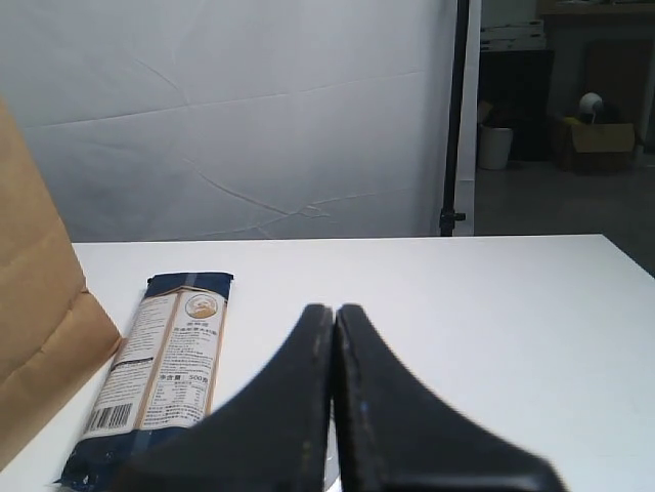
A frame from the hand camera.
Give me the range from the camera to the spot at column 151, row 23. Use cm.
85.1
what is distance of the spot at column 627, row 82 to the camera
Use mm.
2655
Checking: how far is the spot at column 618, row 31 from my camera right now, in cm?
258.2
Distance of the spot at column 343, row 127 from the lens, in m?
0.886
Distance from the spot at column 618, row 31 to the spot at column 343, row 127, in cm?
237.6
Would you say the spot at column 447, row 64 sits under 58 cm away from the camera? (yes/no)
No.
